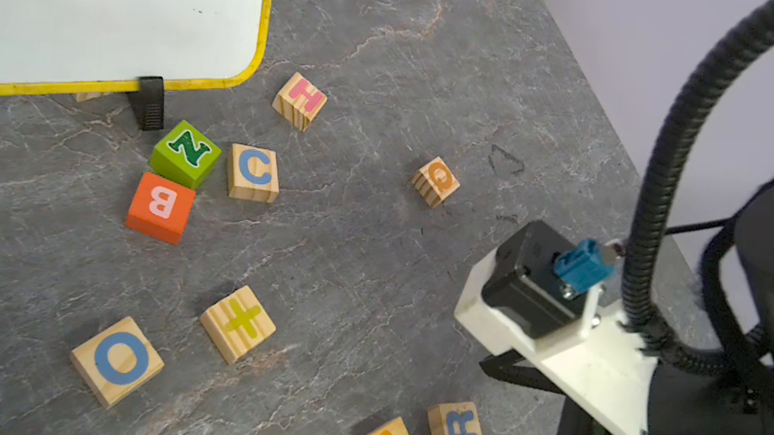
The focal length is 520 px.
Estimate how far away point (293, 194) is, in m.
0.369
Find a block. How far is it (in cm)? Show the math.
Location: (114, 360)
Edge pixels: (98, 334), (136, 389)
Size in pixels = sqrt((136 - 98)^2 + (389 - 334)^2) = 67 px
Physical size: about 3.1 cm
Distance from the camera = focal length * physical size / size in pixels = 520 * 3.1 / 67 = 24.1 cm
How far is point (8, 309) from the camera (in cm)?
25.3
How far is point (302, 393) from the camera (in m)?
0.311
